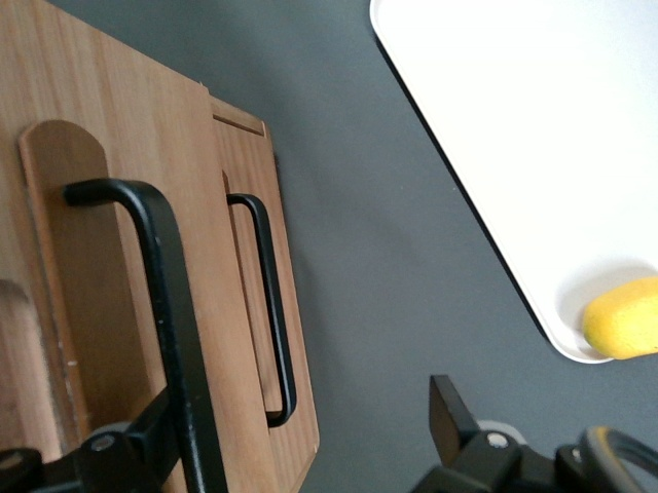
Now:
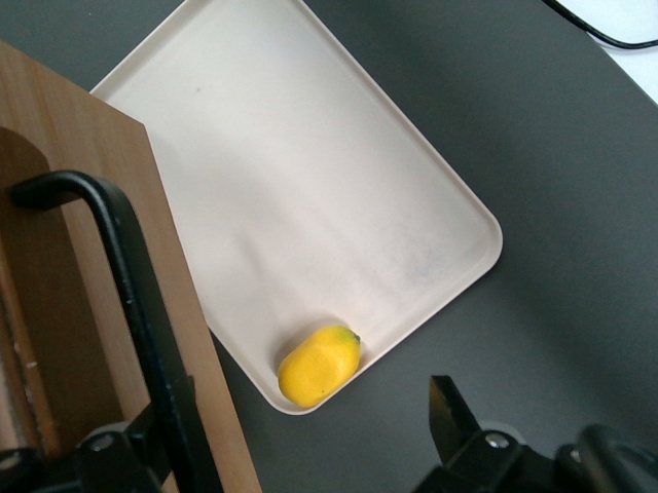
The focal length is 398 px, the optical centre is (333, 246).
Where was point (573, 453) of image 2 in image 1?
on the gripper
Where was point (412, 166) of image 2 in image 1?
out of view
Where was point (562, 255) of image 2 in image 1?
out of view
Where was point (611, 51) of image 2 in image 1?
out of view
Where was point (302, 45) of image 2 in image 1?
out of view
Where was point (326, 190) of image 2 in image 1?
out of view
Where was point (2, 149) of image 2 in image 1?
moved
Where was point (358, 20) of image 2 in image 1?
out of view
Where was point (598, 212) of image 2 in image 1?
out of view
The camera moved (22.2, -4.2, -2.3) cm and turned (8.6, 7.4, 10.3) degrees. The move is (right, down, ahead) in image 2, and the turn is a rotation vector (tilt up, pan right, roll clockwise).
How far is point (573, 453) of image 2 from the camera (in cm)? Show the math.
Match in image 1: it moves with the camera, so can't triangulate
Depth by eye: about 9.0 cm
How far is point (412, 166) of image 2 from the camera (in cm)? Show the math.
Match in image 1: out of view, so can't triangulate
Depth by eye: about 36.8 cm
